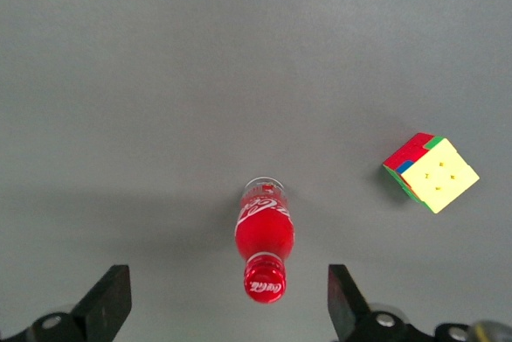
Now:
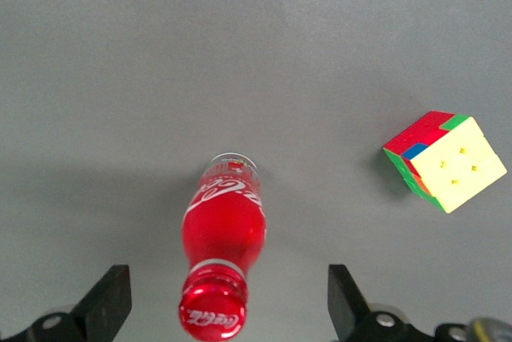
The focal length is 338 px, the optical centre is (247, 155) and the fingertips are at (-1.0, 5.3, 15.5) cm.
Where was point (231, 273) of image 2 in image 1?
[274, 260]
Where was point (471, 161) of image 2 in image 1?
[449, 172]
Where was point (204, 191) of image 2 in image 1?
[248, 208]
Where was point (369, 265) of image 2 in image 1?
[378, 259]
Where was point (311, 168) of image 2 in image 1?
[326, 184]
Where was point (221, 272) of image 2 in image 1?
[268, 259]
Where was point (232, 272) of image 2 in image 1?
[275, 259]
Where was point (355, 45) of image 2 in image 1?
[353, 87]
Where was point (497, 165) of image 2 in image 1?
[471, 174]
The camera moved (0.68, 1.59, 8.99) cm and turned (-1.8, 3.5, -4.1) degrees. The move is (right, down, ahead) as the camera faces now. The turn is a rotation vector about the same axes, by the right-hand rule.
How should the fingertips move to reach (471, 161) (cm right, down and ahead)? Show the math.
Same point in image 1: (449, 172)
Lens distortion: small
Without the rotation = (449, 172) rotated by (1.8, -3.5, 4.1) degrees = (420, 174)
Disparity in x = 420 - 471 = -51 px
Pixels from centre = 420 - 247 = 173 px
Depth = (focal length * move right - pixels from centre * move ahead) / disparity = (338 * 0.68 - 173 * 8.99) / (-51) = (229.84 - 1555.27) / (-51) = -1325.43 / (-51) = 26.0 cm
Right of the camera ≈ 17.4 cm
Down from the camera ≈ 0.5 cm
From the fingertips = (right, down, depth) - fingertips = (17.4, 0.5, 26.0) - (-1.0, 5.3, 15.5) = (18.4, -4.8, 10.5) cm
Would closing now pinch that exact spot? no
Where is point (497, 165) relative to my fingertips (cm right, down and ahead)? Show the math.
Same point in image 1: (471, 174)
Lens distortion: small
Without the rotation = (471, 174) rotated by (1.8, -3.5, 4.1) degrees = (441, 177)
Disparity in x = 441 - 497 = -56 px
Pixels from centre = 441 - 247 = 194 px
Depth = (focal length * move right - pixels from centre * move ahead) / disparity = (338 * 0.68 - 194 * 8.99) / (-56) = (229.84 - 1744.06) / (-56) = -1514.22 / (-56) = 27.0 cm
Right of the camera ≈ 20.3 cm
Down from the camera ≈ 0.8 cm
From the fingertips = (right, down, depth) - fingertips = (20.3, 0.8, 27.0) - (-1.0, 5.3, 15.5) = (21.3, -4.5, 11.5) cm
Would closing now pinch that exact spot? no
